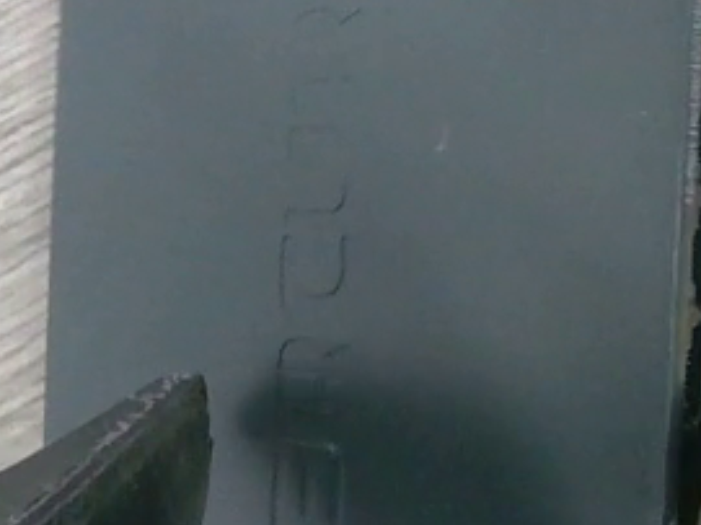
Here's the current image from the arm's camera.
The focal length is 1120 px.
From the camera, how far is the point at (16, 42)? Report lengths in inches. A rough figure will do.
~8 inches.
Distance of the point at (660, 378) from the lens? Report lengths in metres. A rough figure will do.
~0.12 metres.
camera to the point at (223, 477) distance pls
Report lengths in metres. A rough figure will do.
~0.15 metres.
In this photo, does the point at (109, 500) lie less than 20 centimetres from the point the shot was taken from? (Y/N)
Y.
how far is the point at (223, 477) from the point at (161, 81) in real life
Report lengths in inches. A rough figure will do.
~2 inches.
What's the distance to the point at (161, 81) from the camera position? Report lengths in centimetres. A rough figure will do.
~16 centimetres.
